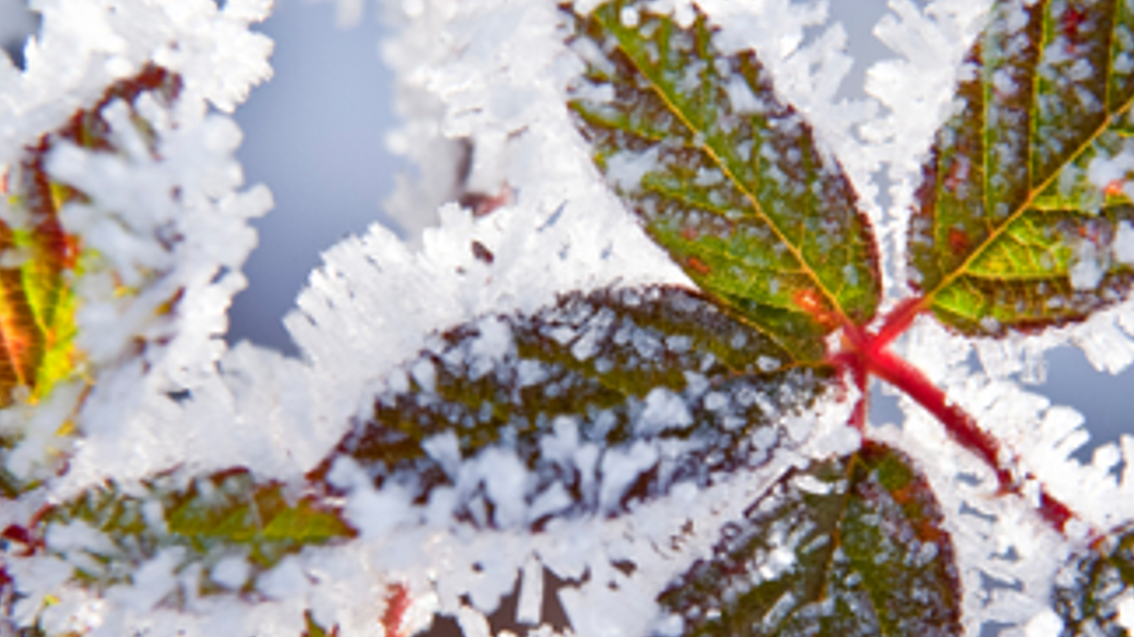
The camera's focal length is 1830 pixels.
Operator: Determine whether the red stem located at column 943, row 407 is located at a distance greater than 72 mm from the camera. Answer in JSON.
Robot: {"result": true}
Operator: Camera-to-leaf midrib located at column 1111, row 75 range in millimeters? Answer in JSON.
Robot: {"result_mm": 109}
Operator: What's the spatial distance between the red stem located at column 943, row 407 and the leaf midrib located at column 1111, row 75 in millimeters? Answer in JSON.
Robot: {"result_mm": 22}
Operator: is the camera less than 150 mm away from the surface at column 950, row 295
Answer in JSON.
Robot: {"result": true}
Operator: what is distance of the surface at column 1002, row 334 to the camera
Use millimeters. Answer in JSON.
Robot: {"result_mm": 113}
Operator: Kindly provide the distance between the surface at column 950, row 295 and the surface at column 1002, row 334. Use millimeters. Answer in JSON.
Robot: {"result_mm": 4}
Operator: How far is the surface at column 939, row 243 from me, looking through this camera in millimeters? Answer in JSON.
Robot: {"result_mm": 113}
